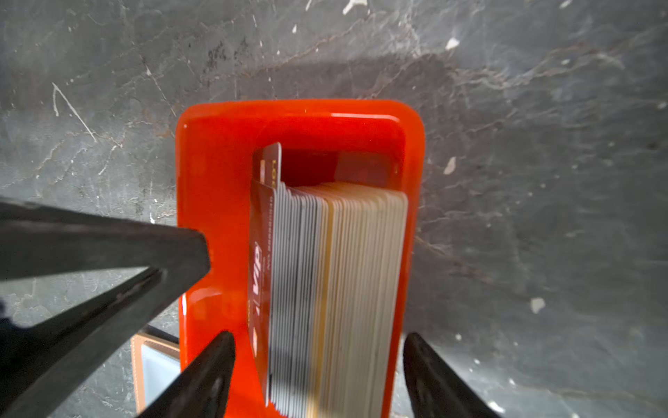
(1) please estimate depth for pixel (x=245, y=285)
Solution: 13.3 centimeters
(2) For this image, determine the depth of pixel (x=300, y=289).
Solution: 8.5 centimeters
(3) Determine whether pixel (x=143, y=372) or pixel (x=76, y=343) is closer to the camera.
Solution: Pixel (x=76, y=343)
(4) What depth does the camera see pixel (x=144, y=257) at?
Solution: 7.4 centimeters
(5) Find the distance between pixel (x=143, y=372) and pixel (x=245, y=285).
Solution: 13.0 centimeters
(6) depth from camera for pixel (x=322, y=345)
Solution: 8.3 centimeters
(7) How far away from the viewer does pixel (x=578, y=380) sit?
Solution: 9.1 centimeters
